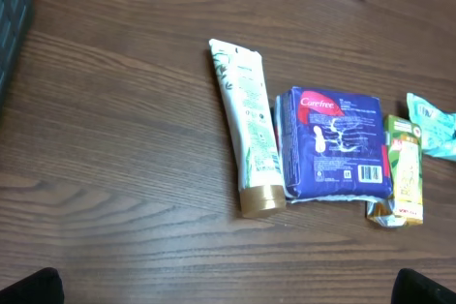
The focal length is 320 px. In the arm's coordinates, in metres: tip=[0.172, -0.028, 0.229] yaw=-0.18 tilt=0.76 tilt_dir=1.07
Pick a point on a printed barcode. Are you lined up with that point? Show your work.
Printed barcode: at (370, 172)
Spot straight below the gripper: (152, 264)
Offset right in the image ≈ 0.227 m
Offset up in the image ≈ 0.100 m
Image right, in the arm's axes = (cos(yaw), sin(yaw)) = (cos(-0.18), sin(-0.18)) = (0.984, -0.179)
Image up, in the arm's axes = (-sin(yaw), cos(yaw)) = (0.179, 0.984)
Move = offset right · image right + offset up · image up = 0.227 · (0.984, -0.179) + 0.100 · (0.179, 0.984) = (0.241, 0.058) m
Goal = tip + move = (0.172, -0.028) + (0.241, 0.058) = (0.413, 0.030) m
Distance to move = √(0.241² + 0.058²) = 0.248 m
Lined up (within 0.02 m)? 0.248 ≥ 0.02, so no
